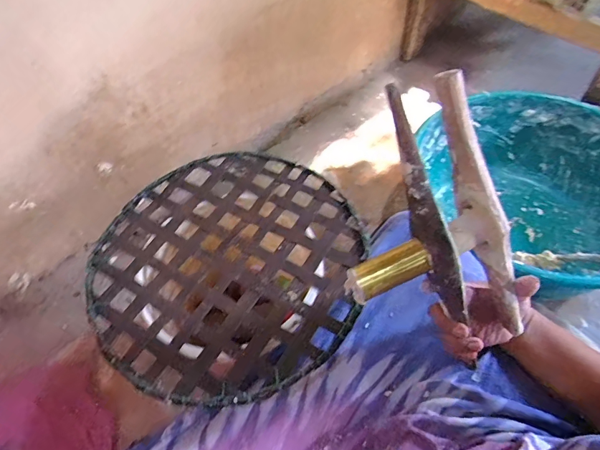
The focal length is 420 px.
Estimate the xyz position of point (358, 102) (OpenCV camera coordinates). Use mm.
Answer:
(156, -327, 1110)

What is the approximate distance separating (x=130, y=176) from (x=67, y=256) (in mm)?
186

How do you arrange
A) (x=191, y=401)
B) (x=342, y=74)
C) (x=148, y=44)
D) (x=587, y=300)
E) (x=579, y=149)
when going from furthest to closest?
(x=342, y=74) > (x=579, y=149) > (x=587, y=300) > (x=148, y=44) > (x=191, y=401)

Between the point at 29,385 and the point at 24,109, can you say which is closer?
the point at 24,109

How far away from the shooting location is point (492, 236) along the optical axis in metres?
0.402

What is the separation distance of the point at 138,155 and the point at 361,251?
447mm

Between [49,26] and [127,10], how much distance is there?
0.363ft

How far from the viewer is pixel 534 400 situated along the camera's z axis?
1.565 ft

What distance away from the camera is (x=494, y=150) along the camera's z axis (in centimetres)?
93.0

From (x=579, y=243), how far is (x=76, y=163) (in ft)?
3.043

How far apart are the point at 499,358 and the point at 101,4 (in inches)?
27.34

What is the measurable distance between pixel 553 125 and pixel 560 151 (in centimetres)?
5.9

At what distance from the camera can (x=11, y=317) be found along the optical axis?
0.737m

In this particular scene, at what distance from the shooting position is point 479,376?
49.1 centimetres

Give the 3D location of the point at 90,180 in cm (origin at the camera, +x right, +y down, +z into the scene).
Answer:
(-35.7, -7.6, 70.9)

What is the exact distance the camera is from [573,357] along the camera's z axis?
0.477 m

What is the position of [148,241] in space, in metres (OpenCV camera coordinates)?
(-0.205, 0.022, 0.564)

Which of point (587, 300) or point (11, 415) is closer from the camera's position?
point (11, 415)

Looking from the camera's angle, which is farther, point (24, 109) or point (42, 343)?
point (42, 343)

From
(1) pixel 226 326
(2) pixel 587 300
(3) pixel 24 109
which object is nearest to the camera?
(1) pixel 226 326

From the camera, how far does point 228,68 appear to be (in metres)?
0.792

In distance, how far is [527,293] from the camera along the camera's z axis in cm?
42.9

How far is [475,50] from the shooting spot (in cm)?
127.1
